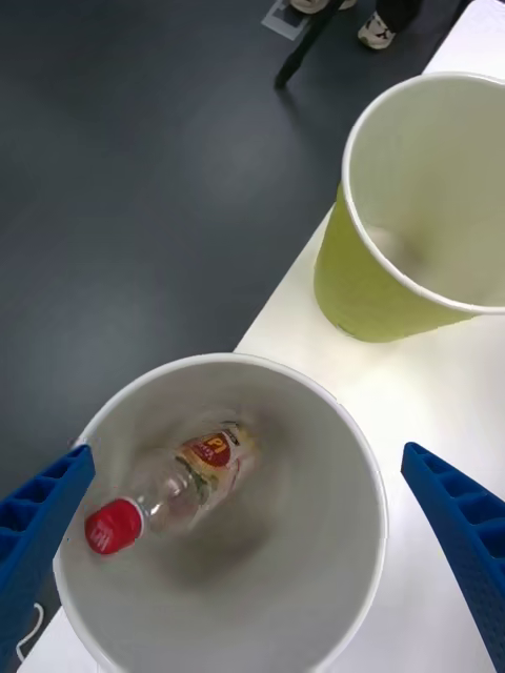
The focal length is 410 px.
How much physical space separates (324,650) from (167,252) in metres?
1.25

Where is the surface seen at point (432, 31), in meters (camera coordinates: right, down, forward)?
(0.718, -1.214, 1.615)

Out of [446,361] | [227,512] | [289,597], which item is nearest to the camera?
[289,597]

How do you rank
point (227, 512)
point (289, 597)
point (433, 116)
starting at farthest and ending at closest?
point (227, 512) → point (433, 116) → point (289, 597)

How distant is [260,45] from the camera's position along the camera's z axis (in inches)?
61.37

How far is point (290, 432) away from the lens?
39.1cm

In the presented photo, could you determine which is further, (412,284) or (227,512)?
(227,512)

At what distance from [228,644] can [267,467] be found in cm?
18.9

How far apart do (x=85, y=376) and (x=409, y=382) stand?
1015mm

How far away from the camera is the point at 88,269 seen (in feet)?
4.37

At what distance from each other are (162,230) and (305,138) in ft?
2.03

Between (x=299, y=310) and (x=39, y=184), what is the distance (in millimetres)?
1260

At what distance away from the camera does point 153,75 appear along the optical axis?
1510mm

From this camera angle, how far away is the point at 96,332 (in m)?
1.28

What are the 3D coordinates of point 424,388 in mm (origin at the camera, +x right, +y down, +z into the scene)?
(218, 63, 518)

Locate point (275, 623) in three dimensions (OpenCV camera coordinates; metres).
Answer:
(0.017, 0.203, 0.292)

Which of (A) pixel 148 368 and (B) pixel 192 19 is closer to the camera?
(A) pixel 148 368

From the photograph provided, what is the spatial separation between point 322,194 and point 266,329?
1.06 meters

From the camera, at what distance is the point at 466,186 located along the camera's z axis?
426 mm

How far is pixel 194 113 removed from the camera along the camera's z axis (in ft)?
4.85

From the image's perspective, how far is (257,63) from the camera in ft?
5.05

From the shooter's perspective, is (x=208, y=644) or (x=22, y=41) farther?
(x=22, y=41)

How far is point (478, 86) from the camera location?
348mm
